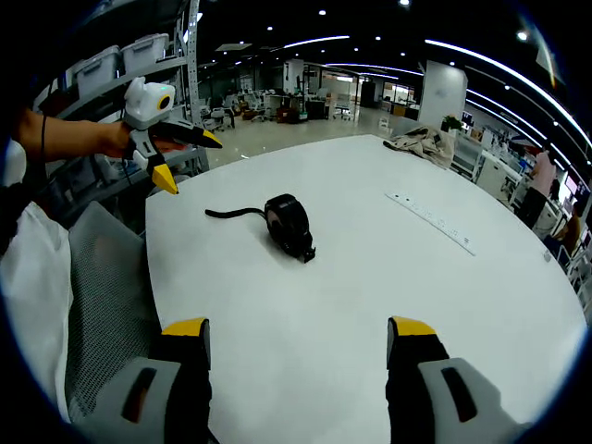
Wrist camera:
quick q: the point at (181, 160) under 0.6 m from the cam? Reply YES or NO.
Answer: NO
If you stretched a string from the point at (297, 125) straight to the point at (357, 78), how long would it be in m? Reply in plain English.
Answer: About 2.962 m, straight-line.
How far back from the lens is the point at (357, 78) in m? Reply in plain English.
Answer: Around 4.514 m.
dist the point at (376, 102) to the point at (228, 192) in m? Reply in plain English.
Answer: Around 6.492 m.
